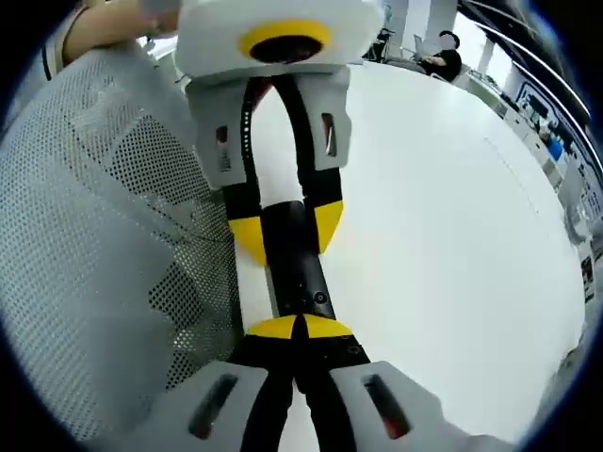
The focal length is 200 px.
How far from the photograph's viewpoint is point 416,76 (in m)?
0.484

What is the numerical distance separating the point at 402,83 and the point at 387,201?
0.479 meters

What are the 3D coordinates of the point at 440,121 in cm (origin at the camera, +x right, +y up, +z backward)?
(29.6, 22.2, -29.7)

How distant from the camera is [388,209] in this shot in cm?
18.3

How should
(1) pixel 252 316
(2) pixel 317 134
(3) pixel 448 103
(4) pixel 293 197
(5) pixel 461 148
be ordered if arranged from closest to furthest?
(2) pixel 317 134 < (1) pixel 252 316 < (4) pixel 293 197 < (5) pixel 461 148 < (3) pixel 448 103

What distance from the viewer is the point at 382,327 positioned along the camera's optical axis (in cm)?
12.9

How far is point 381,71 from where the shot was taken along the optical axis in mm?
444

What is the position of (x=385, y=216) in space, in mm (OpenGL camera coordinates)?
(83, 9, -179)

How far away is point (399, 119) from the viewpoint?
0.276 meters

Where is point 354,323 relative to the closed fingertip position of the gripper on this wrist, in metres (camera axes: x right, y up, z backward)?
(0.030, -0.018, -0.004)

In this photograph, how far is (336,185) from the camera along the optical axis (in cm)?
12.2

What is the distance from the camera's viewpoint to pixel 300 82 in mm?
85

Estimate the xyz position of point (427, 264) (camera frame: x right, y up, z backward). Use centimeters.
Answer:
(11.7, -3.5, -15.3)

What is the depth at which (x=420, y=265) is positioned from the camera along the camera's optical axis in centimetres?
15.3

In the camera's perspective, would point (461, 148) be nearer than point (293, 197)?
No

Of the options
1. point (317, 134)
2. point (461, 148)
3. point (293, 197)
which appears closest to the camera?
point (317, 134)

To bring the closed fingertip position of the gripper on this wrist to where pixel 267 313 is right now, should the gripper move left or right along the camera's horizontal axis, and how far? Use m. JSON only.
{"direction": "left", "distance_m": 0.035}

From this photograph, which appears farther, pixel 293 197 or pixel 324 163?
pixel 293 197

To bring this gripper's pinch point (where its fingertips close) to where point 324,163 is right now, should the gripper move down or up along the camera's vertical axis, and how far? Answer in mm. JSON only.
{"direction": "up", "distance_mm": 92}

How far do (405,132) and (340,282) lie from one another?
258 mm

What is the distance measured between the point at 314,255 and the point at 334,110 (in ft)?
0.332

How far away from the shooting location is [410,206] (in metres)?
0.185

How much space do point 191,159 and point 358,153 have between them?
18.9cm

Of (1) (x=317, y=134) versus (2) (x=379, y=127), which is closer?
(1) (x=317, y=134)

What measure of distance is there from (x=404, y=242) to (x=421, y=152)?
0.160 meters

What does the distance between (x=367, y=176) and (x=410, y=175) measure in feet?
0.193

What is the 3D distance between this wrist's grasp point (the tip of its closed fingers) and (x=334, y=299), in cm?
2.0
